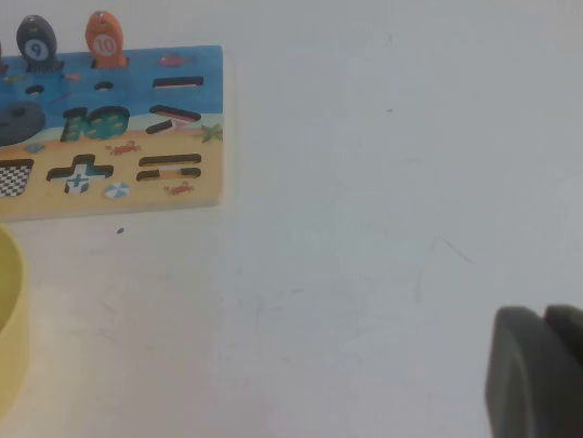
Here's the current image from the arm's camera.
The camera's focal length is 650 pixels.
depth of the point at <120, 428>
Answer in inches. A rough figure will do. Digits only.
=> 10
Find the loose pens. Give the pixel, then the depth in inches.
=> Loose pens not found.
Estimate the distance between the camera and the board at <203, 81>. Answer in inches. A rough figure will do. Digits only.
=> 18
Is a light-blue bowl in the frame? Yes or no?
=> No.
how far away is the point at <175, 407> from the camera in this shot
Answer in inches. A rough figure will do. Digits only.
=> 10
